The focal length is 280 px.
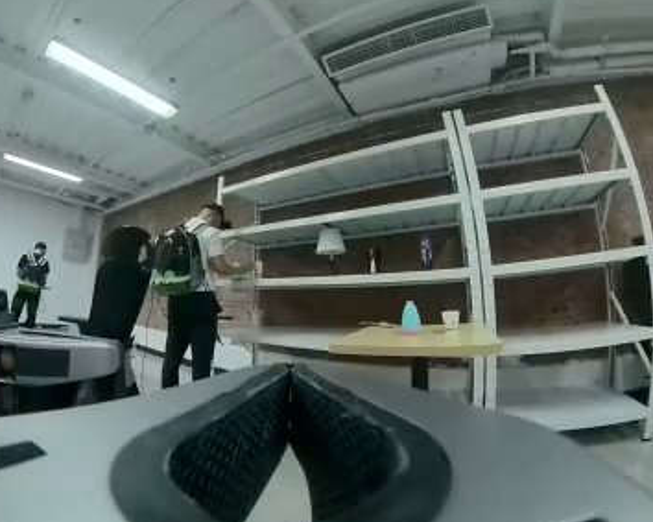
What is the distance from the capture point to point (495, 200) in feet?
5.207

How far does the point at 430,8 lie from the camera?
1.546m

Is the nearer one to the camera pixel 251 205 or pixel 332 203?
pixel 332 203

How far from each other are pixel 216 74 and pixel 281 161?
115.5 cm

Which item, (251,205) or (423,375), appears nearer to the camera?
(423,375)

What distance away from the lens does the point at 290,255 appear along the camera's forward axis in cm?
273.0

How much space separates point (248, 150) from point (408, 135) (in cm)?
182.9

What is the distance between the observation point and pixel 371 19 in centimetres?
167.1

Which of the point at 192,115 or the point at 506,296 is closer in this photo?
the point at 506,296

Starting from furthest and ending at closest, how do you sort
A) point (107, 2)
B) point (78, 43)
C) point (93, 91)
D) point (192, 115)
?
point (192, 115), point (93, 91), point (78, 43), point (107, 2)

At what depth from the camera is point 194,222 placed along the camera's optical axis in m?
1.911

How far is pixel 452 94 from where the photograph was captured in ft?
6.766

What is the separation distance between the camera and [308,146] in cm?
281.2

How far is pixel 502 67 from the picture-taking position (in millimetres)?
1798

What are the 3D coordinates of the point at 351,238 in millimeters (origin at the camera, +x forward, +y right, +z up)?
(2477, 223, 194)

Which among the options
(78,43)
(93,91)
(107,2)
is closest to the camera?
(107,2)

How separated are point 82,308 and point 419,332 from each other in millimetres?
6292

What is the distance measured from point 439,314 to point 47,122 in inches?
188.25

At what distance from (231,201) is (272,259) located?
956mm

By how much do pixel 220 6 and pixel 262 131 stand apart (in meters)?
1.699

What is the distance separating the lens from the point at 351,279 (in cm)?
173.0

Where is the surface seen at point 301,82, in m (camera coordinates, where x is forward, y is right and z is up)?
(2.319, -0.206, 1.695)

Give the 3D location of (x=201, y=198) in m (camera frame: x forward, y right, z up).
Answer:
(3.436, -1.666, 0.827)
